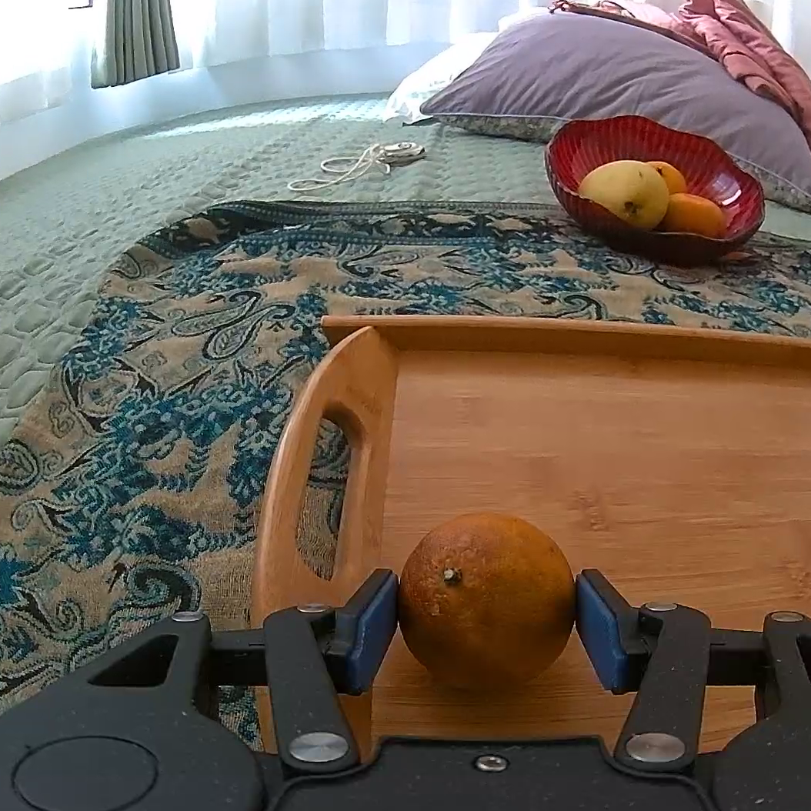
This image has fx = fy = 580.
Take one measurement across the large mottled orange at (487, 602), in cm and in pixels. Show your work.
Actual size ≈ 4.6 cm
Edge pixels: (487, 512), (487, 692)
Size in the image = 692 - 512 = 180 px
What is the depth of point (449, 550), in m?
0.135
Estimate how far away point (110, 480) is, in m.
0.225
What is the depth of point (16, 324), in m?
0.343
